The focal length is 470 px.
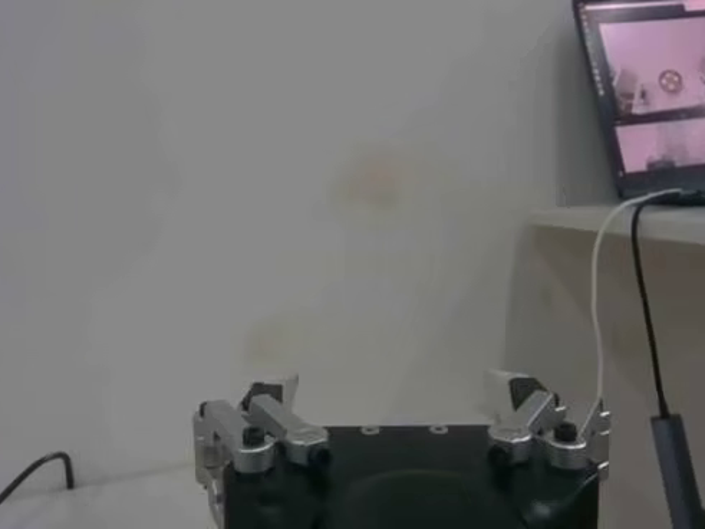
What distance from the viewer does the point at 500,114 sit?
24.17 inches

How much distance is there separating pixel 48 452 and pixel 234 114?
1.503ft

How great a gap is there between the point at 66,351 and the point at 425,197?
1.545 ft

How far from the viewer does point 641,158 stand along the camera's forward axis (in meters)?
0.554

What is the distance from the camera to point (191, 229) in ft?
1.871

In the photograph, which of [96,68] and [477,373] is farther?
[477,373]

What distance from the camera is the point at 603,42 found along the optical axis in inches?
22.72

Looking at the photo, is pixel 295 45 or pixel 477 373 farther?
pixel 477 373

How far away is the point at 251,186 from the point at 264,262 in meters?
0.093

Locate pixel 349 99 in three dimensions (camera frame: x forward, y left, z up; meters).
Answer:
(0.584, 0.003, 0.201)

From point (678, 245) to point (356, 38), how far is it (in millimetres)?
539

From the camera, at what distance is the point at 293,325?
596 mm

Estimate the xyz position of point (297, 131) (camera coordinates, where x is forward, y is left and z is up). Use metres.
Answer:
(0.578, 0.066, 0.160)

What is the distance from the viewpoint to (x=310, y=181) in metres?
0.585

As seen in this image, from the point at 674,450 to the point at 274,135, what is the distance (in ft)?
1.669

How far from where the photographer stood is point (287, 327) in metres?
0.595

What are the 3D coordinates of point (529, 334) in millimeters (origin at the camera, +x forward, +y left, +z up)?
(645, -245, -97)

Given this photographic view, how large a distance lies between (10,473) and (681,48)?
0.972 meters

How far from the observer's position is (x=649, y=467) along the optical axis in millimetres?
658

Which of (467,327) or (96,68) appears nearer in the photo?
(96,68)

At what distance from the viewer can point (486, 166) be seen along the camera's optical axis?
61.5 cm
